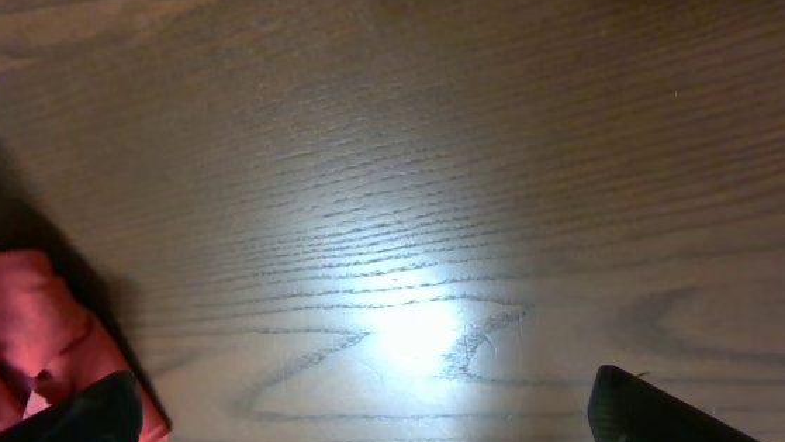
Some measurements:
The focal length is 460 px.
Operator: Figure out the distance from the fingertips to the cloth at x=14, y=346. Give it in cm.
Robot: approx. 24.6 centimetres
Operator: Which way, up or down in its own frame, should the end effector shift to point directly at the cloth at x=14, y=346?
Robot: down
